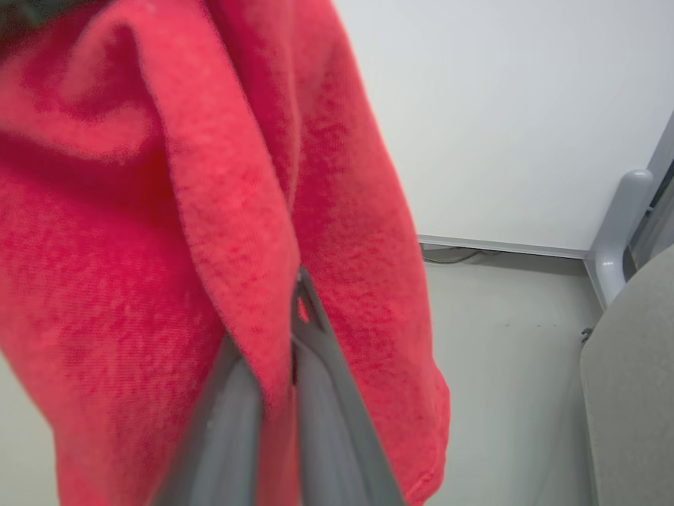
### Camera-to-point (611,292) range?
Roughly 64.8 cm

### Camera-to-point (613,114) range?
Roughly 55.6 cm

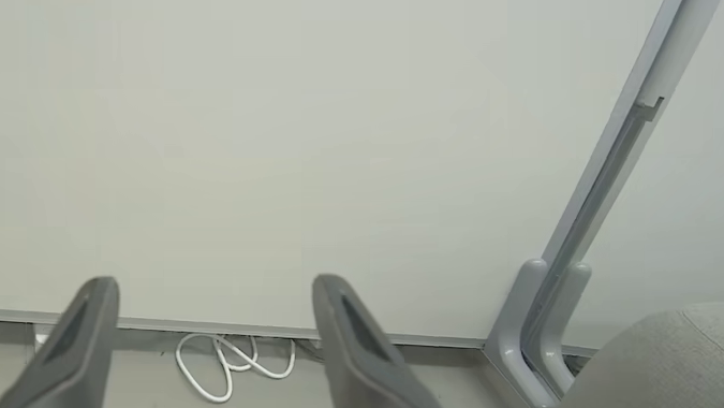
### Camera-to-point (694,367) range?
Roughly 56.6 cm

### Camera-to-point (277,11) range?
Roughly 62.0 cm

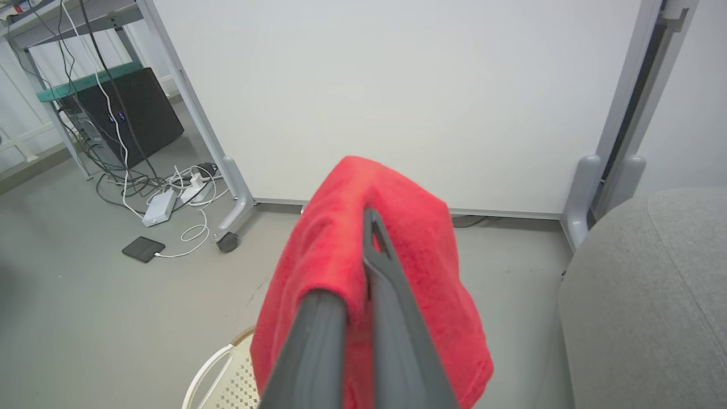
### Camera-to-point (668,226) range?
Roughly 27.9 cm

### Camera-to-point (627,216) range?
Roughly 33.2 cm

